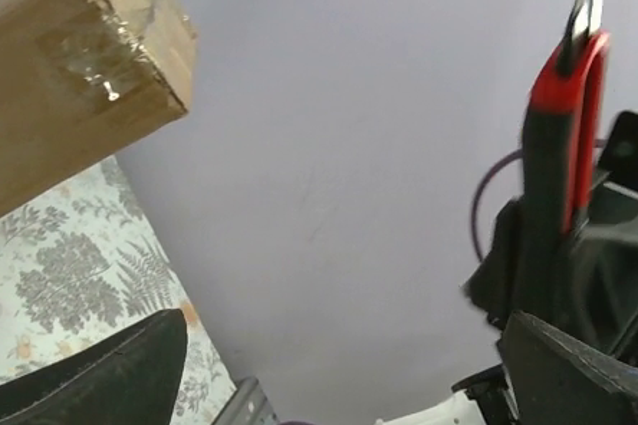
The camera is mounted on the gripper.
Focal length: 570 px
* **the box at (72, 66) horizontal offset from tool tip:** Left: 16.7 cm.
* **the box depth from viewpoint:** 33.4 cm.
